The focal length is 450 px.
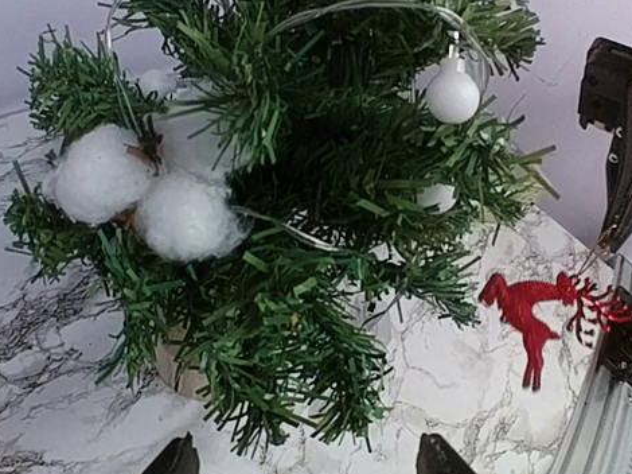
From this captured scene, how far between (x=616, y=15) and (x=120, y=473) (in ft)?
2.81

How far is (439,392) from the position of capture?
391mm

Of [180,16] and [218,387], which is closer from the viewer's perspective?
[218,387]

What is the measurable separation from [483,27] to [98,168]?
142 millimetres

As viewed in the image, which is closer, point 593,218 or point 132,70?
point 132,70

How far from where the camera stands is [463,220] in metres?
0.14

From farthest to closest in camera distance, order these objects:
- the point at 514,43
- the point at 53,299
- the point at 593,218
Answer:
the point at 593,218 > the point at 53,299 > the point at 514,43

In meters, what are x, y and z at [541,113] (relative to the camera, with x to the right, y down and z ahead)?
(0.399, -0.214, 0.714)

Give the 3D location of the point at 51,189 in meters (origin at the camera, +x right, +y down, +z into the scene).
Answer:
(-0.079, -0.014, 0.119)

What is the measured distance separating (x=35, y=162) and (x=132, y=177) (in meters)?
0.41

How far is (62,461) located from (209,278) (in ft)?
0.74

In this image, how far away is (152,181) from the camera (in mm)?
130

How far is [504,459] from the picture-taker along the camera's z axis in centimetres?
35.6

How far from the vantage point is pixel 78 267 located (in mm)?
363

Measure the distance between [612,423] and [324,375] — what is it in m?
0.46

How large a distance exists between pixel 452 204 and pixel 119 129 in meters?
0.11

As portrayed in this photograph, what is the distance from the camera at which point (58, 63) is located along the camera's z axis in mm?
147

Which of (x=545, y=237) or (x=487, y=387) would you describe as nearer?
(x=487, y=387)

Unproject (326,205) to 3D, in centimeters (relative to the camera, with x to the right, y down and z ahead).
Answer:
(0.3, -1.0, 14.3)

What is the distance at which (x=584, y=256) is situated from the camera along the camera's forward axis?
648 mm

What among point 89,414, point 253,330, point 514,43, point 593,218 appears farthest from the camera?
point 593,218

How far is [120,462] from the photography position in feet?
0.88

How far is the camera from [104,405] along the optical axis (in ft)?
0.95
